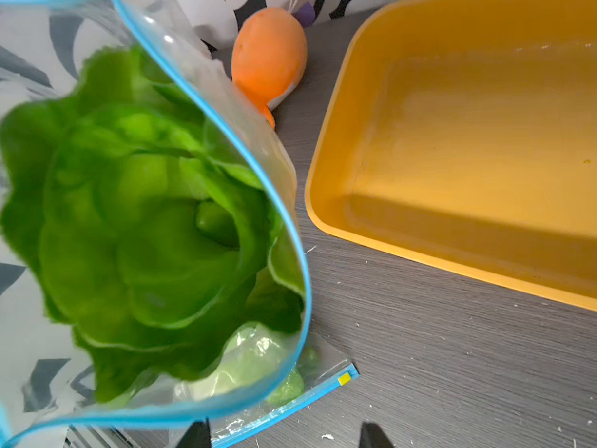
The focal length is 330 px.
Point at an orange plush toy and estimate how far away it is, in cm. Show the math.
Location: (269, 50)
Opposite edges: (234, 44), (300, 80)
Size in the image = √((300 - 234)² + (80 - 44)²) = 75 px
Physical size ≈ 9.9 cm
Distance from the camera = focal length × physical size / size in the image = 330 × 9.9 / 75 = 43.6 cm
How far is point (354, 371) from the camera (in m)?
0.376
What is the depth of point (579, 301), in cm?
22.6
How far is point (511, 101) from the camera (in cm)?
32.7
